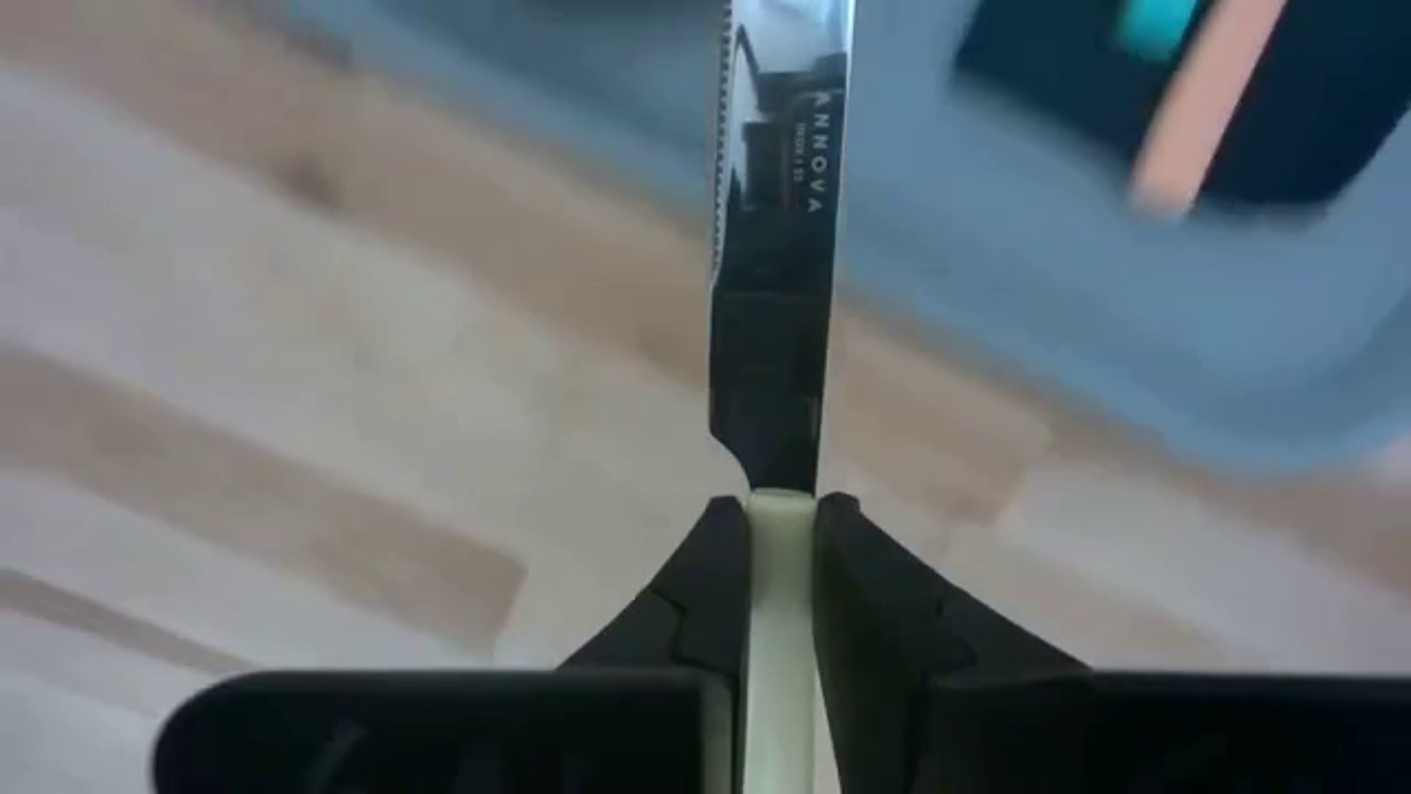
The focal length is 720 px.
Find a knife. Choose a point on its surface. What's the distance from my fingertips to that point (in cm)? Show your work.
Where the fingertips would meet: pixel (775, 521), depth ≈ 10.9 cm
Knife: pixel (785, 43), depth ≈ 8.8 cm
Ahead = object depth − fingertip depth = 8.8 − 10.9 = -2.1 cm
Right of the fingertips ≈ -0.1 cm
Down from the fingertips ≈ -6.2 cm
Distance = √(ahead² + right² + down²) = √((-2.1)² + (-0.1)² + (-6.2)²) = 6.5 cm
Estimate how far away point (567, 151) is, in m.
0.226
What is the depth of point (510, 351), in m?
0.243
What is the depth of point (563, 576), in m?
0.265
